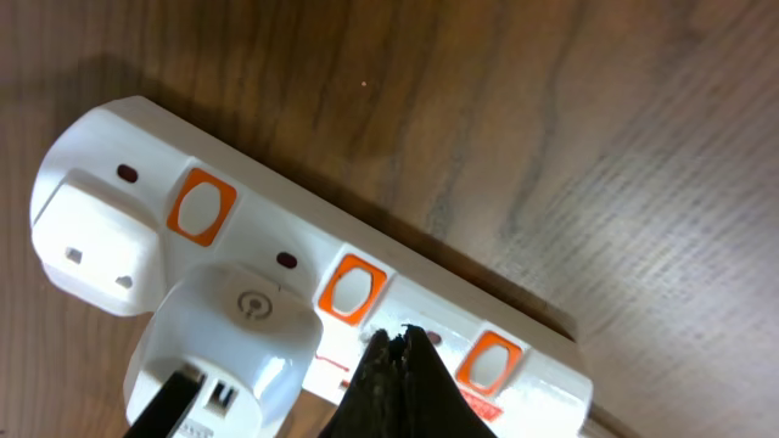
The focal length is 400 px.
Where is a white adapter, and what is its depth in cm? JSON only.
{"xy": [231, 329], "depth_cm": 9.9}
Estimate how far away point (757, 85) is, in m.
0.10
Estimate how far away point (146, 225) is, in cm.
12.0
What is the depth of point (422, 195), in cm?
13.4
